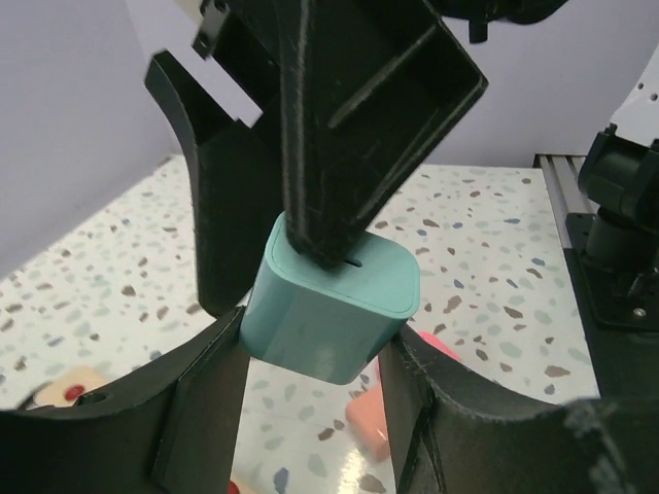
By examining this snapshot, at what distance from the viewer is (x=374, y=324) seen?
0.10m

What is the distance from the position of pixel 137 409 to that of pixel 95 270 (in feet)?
1.83

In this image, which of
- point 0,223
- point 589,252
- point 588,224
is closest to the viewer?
point 589,252

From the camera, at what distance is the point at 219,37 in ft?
0.56

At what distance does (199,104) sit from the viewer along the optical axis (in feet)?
0.58

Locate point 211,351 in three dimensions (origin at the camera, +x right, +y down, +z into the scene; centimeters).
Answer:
(-3.1, 2.5, 9.9)

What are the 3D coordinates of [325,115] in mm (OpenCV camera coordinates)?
(-3, -34, 102)

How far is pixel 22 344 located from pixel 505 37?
2.460ft

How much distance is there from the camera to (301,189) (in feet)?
0.31

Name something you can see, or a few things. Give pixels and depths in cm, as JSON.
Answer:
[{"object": "teal plug block", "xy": [335, 309], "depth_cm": 10.2}]

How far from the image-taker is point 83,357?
41.2 centimetres

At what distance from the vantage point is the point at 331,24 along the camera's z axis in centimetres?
10.8

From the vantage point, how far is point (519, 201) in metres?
0.58

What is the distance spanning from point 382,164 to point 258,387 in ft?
1.01

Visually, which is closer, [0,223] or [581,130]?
[0,223]

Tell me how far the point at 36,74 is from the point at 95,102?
10.3 cm

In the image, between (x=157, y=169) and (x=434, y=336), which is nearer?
(x=434, y=336)

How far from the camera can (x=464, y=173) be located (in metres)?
0.67
